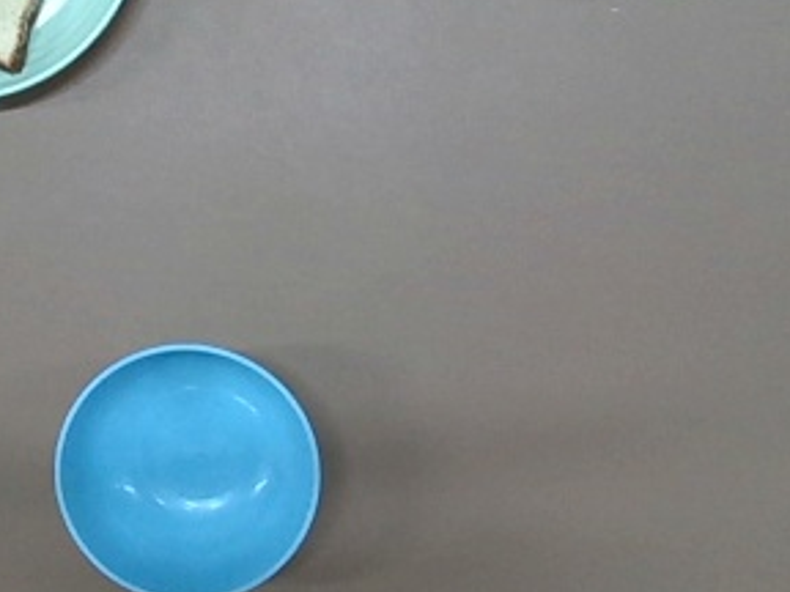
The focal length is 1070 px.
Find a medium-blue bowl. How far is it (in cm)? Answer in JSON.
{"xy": [190, 472], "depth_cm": 57.9}
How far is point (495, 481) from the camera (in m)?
0.588
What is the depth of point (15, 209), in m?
0.583
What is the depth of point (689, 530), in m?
0.587
